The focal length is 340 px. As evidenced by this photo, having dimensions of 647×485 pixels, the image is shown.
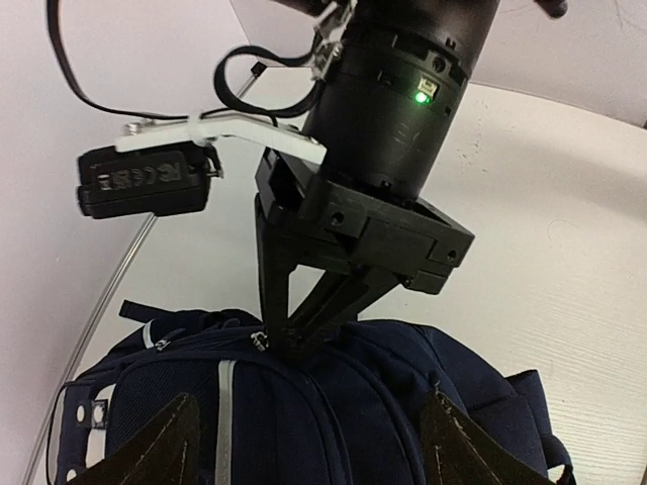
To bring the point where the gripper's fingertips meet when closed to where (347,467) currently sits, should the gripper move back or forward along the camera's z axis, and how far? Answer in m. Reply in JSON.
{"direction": "forward", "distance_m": 0.043}

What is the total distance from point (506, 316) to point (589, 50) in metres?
0.393

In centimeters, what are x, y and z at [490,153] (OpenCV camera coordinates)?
(22.6, -10.7, 39.5)

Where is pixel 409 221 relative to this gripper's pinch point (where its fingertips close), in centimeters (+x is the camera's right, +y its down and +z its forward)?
(2.9, -5.6, 1.0)

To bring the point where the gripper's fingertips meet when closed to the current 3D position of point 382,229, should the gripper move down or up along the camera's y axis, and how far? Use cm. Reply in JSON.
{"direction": "up", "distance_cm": 5.4}

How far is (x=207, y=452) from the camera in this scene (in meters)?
0.146

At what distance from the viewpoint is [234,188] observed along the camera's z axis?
48.7 centimetres

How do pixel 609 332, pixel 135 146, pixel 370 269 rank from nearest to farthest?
pixel 135 146
pixel 370 269
pixel 609 332

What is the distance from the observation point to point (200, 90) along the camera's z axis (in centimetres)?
56.1

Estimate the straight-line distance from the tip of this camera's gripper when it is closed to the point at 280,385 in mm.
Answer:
76

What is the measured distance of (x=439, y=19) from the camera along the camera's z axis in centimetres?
9.9

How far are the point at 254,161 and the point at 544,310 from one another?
0.430 metres

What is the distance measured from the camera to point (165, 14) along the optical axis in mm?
441

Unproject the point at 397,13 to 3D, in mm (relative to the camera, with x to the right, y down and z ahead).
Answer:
(29, -79, 102)

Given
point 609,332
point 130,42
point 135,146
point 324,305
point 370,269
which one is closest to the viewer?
point 135,146

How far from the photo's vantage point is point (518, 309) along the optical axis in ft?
0.981

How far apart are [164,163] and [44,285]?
1.486ft

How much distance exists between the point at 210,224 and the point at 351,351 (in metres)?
0.339

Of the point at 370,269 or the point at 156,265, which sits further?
the point at 156,265

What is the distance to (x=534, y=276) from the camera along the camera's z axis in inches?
12.16

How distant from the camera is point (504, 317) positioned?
11.79 inches

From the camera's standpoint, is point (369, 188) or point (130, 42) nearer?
point (369, 188)

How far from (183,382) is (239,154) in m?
0.408

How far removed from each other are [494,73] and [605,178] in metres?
0.232

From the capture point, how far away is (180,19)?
469 mm

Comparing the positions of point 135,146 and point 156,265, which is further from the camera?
point 156,265

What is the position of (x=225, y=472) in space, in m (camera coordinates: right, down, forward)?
(-0.043, 0.115, 0.137)
